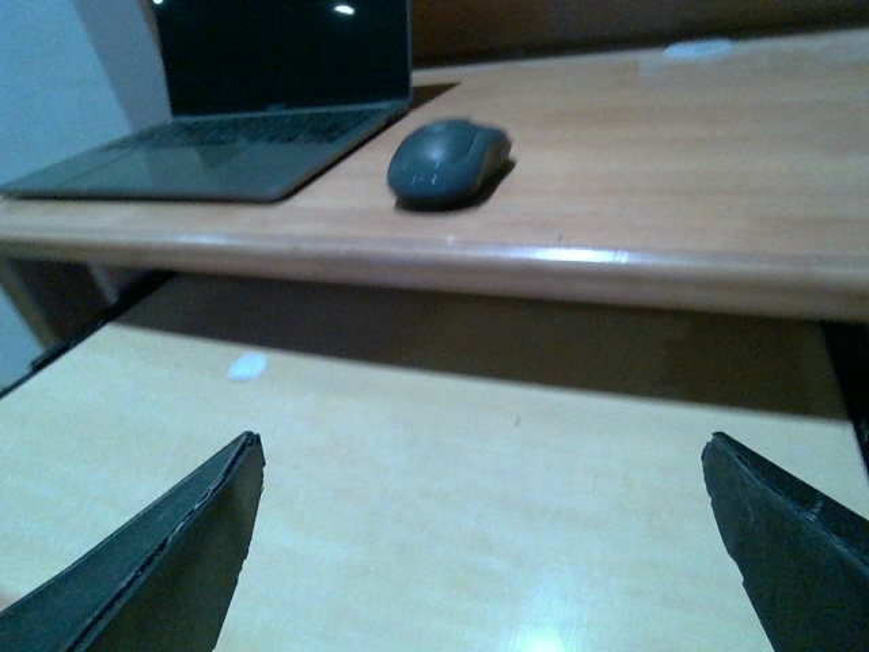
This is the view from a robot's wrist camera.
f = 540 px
> What lateral offset do the fingertips have to make up to be aligned with the mouse, in millimetres? Reply in plain English.
1 mm to the left to line up with the mouse.
> what's the forward distance to the mouse from the fingertips along the gripper's axis
[millimetres] Reply in plain English.
Still 233 mm.
